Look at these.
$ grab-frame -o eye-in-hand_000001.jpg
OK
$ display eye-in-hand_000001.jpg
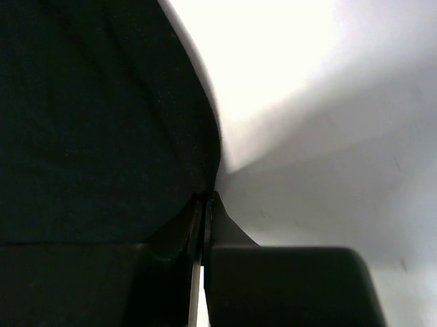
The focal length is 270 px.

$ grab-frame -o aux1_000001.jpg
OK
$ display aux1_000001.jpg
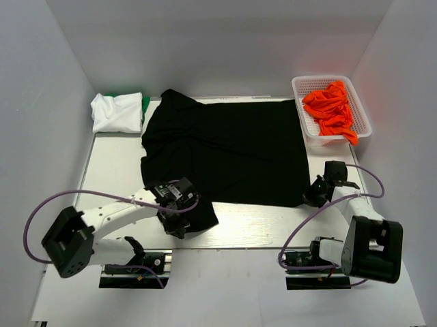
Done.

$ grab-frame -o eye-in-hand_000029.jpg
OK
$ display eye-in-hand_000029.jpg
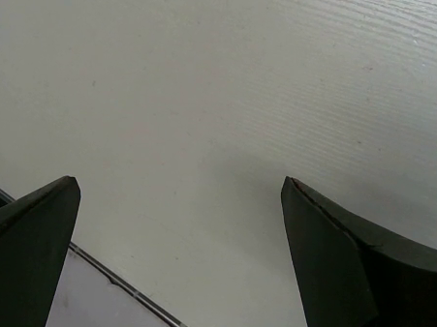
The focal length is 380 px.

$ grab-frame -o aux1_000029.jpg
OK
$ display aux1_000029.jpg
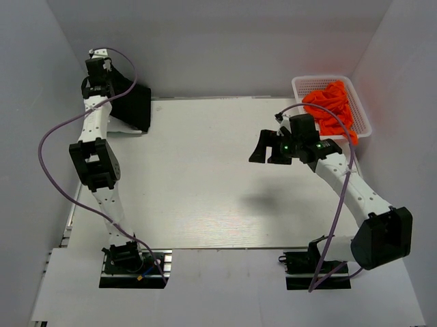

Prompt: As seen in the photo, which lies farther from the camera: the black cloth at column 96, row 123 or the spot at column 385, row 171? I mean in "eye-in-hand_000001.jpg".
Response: the black cloth at column 96, row 123

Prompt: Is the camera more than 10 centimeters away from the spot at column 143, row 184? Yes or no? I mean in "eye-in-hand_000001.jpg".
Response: yes

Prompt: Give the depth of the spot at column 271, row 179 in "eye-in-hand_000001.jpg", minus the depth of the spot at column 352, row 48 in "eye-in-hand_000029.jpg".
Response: -13.5 centimeters

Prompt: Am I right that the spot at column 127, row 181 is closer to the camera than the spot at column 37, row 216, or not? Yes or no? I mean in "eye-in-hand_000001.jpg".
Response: yes

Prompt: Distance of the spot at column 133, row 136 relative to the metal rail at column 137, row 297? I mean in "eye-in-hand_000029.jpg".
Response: roughly 18.2 centimeters

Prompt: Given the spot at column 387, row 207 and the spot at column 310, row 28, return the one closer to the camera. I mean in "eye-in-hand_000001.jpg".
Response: the spot at column 310, row 28

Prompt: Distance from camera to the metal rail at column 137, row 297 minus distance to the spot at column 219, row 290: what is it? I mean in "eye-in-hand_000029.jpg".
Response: roughly 5.6 centimeters

